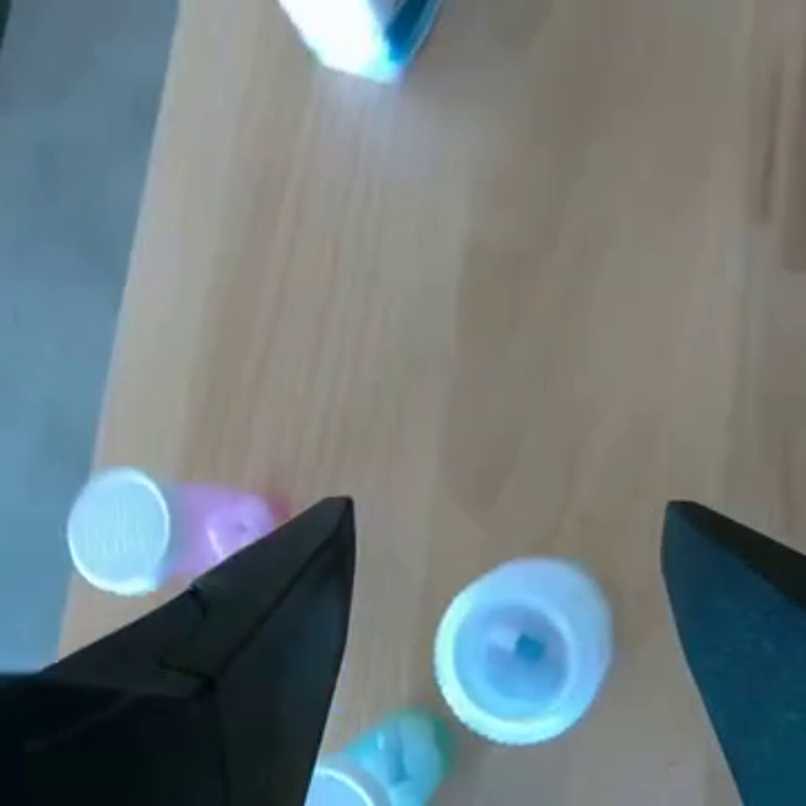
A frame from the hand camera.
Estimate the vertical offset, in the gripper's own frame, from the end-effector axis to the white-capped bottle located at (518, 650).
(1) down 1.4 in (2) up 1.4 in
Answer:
(1)
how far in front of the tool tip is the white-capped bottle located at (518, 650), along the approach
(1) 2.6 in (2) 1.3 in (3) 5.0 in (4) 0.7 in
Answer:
(4)
